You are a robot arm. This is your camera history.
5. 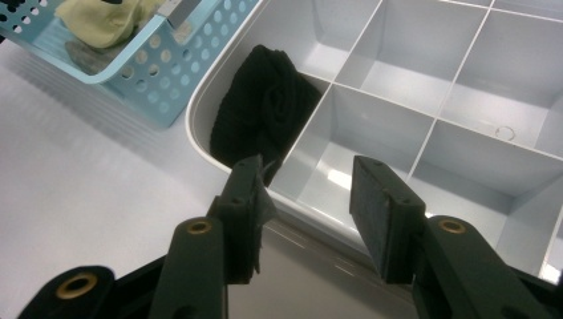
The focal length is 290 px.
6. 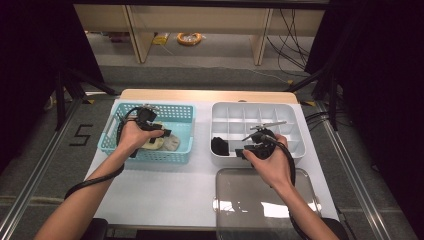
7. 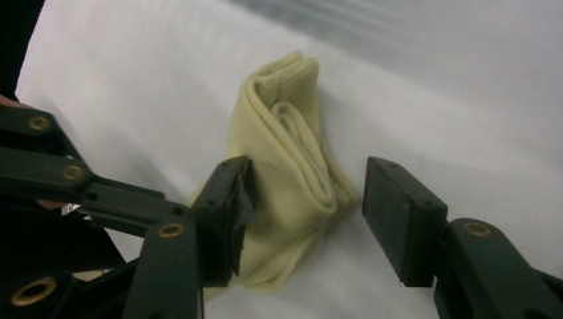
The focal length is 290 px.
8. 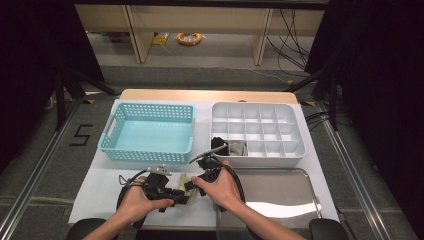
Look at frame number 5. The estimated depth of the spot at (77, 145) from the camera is 11 in.
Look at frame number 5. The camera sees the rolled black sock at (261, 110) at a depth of 7 in.
